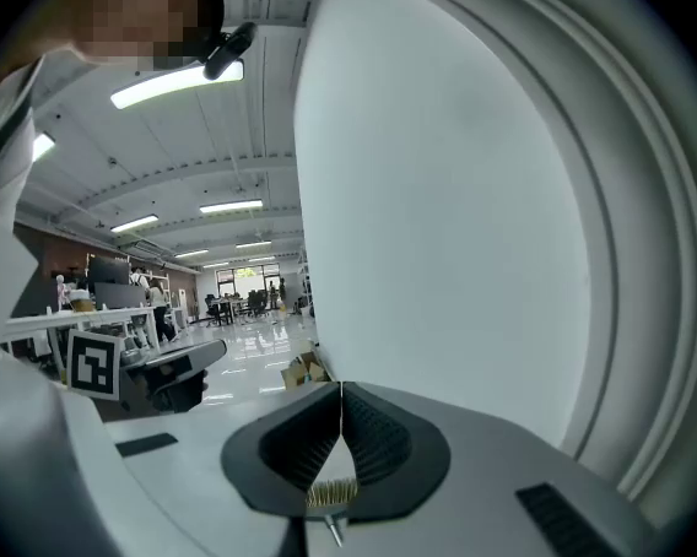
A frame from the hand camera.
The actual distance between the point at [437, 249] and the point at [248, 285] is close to 5.14 m.
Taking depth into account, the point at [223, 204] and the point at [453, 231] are 4.18 m apart.
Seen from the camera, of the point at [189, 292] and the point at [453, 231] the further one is the point at [189, 292].
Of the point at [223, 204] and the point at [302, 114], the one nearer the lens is the point at [302, 114].
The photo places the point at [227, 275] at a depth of 4.51 m.
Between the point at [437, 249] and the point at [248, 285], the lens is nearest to the point at [437, 249].
